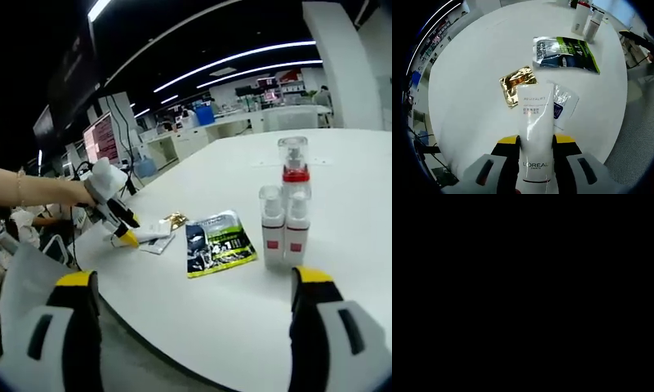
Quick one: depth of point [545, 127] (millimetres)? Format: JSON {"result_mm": 114}
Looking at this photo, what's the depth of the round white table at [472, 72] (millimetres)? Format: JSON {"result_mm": 169}
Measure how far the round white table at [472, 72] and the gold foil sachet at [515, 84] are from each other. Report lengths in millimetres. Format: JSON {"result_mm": 131}
